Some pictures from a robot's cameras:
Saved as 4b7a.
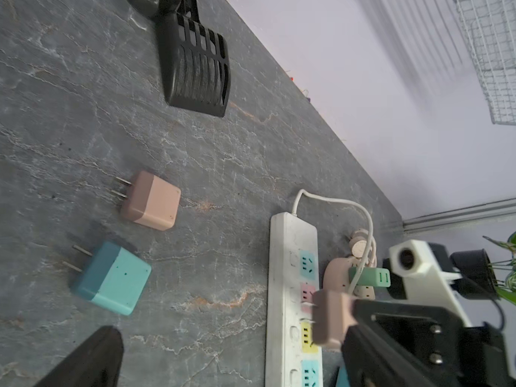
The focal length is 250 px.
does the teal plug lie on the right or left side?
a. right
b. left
b
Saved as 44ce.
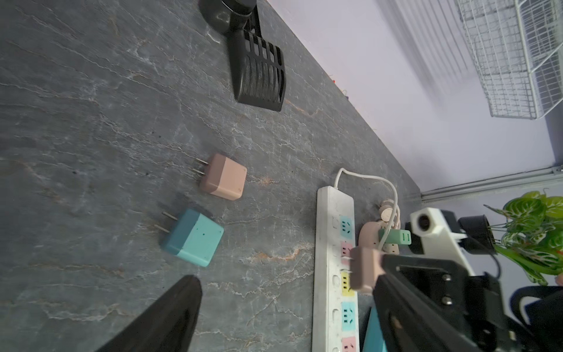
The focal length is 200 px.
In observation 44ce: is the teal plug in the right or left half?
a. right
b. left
b
